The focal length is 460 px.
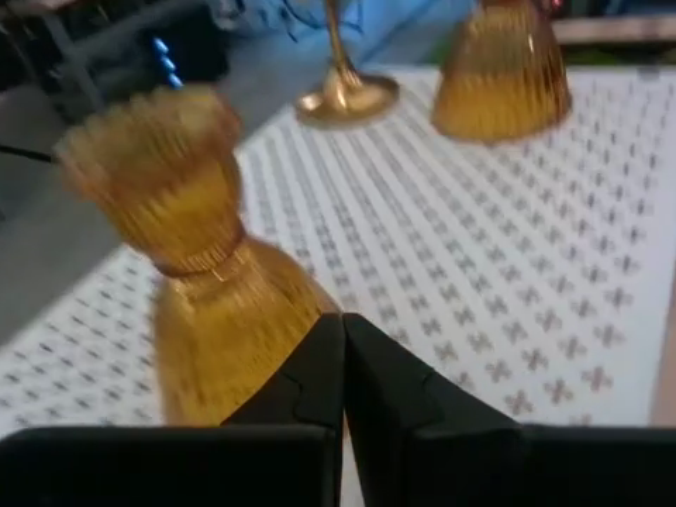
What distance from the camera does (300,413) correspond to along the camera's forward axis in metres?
0.061

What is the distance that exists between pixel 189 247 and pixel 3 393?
0.413 feet

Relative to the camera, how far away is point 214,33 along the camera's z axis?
333.9 centimetres

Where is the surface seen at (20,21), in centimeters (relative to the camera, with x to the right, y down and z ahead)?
(-198.4, -145.1, 269.2)

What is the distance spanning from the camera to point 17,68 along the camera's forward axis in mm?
3173

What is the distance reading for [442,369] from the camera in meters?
0.147

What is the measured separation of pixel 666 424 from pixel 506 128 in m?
0.189

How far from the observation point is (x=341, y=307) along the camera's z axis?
0.571 feet

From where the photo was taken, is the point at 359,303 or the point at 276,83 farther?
the point at 276,83

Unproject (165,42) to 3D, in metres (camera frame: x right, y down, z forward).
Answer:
(-1.210, -1.475, 3.112)

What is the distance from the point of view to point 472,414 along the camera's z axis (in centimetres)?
6.2

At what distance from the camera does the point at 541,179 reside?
212 mm

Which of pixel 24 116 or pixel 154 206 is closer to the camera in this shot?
pixel 154 206

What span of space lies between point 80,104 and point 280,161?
3.478 m

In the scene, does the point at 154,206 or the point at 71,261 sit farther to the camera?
the point at 71,261

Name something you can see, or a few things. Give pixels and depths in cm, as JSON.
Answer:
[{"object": "squat gold candle stick holder", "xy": [200, 268], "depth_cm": 11.7}]

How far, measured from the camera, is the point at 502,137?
236 mm

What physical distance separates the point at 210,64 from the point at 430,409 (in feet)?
12.195
